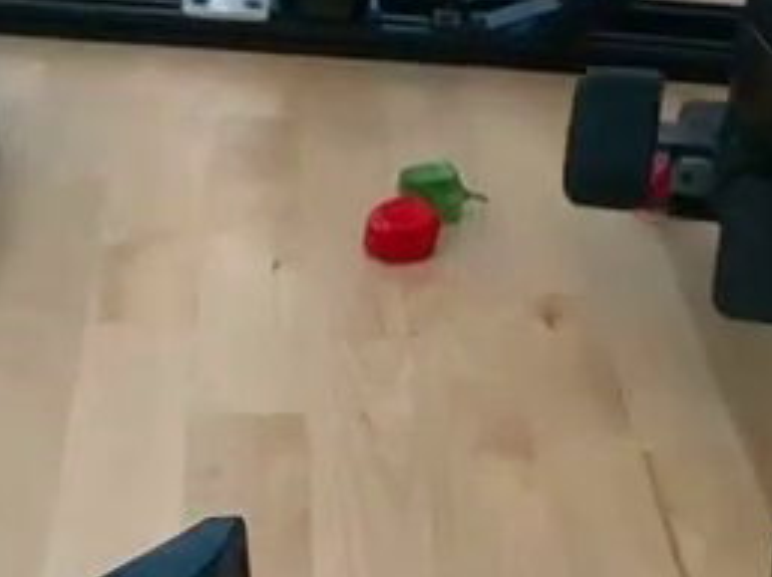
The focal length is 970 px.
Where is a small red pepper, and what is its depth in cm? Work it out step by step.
Pixel: (402, 222)
Endpoints: (366, 228), (441, 228)
Size in the image = 441 - 366 = 75 px
Actual size ≈ 3.6 cm
Depth = focal length · actual size / size in the image = 970 · 3.6 / 75 = 46.6 cm
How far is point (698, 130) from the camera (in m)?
0.423
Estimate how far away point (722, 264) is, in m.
0.387
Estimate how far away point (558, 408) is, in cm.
42.5
